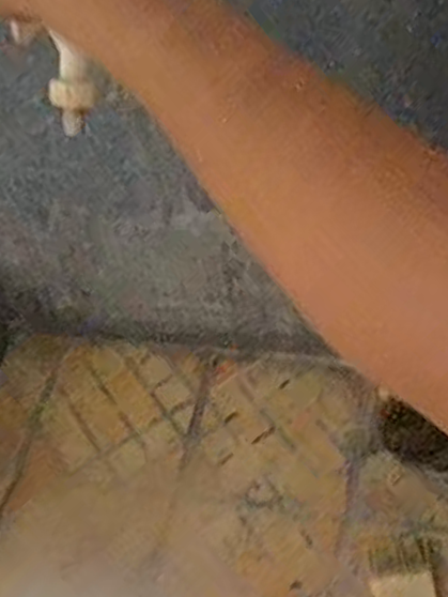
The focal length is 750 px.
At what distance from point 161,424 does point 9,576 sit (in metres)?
0.236

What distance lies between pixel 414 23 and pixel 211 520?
532 mm

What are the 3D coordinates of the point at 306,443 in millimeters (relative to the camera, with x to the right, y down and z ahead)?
(95, 168, 858)

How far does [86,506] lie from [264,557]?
217 mm

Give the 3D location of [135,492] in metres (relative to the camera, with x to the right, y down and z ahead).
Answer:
(-0.100, 0.221, 0.851)

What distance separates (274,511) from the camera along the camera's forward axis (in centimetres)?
81.1

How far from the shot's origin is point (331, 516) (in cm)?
79.4

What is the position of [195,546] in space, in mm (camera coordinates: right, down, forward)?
(-31, 265, 793)

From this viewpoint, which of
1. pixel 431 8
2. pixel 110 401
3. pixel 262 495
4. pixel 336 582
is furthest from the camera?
pixel 110 401

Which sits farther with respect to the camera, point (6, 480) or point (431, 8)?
point (6, 480)

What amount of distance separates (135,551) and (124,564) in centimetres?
1.7

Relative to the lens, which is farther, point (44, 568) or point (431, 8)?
point (44, 568)

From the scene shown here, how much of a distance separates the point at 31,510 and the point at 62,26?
2.189 feet

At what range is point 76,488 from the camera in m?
0.873

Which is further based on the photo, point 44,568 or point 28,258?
point 28,258

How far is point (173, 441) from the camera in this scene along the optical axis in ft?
2.921

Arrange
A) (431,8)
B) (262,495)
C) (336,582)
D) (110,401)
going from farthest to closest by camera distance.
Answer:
(110,401)
(262,495)
(336,582)
(431,8)

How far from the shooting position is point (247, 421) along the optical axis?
0.896 meters

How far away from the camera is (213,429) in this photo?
896mm

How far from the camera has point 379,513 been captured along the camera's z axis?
78.1 centimetres

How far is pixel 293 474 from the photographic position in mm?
835

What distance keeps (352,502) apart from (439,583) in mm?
123

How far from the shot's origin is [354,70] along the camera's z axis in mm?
628
